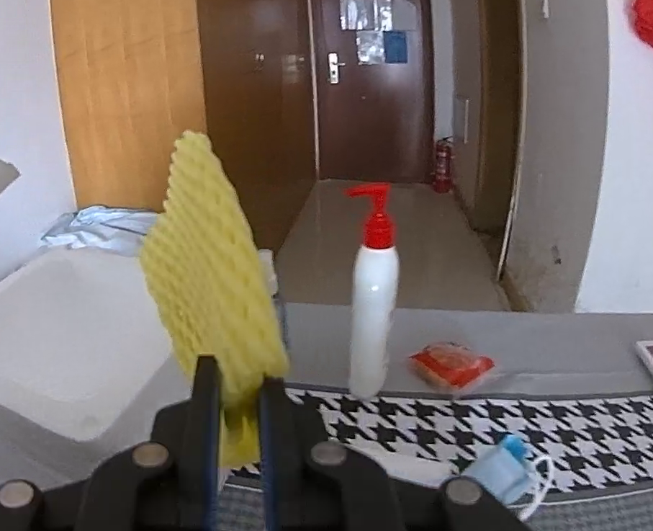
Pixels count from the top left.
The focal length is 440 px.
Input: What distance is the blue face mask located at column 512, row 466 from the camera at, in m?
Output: Its depth is about 0.239 metres.
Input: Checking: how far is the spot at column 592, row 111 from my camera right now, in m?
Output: 1.171 metres from the camera.
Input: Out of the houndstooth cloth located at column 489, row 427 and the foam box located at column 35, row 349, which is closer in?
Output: The foam box, by the look of it.
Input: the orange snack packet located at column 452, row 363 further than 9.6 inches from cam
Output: yes
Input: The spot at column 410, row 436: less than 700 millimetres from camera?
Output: yes
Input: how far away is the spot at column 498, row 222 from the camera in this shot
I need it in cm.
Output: Estimated at 278.5 centimetres.
